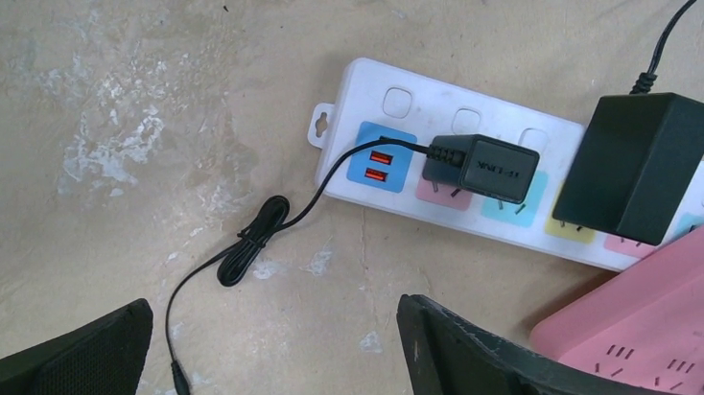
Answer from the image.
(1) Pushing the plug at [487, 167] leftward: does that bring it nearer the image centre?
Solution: yes
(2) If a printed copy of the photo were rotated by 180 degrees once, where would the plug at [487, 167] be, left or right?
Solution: left
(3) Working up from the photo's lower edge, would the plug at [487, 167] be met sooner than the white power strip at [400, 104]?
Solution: yes
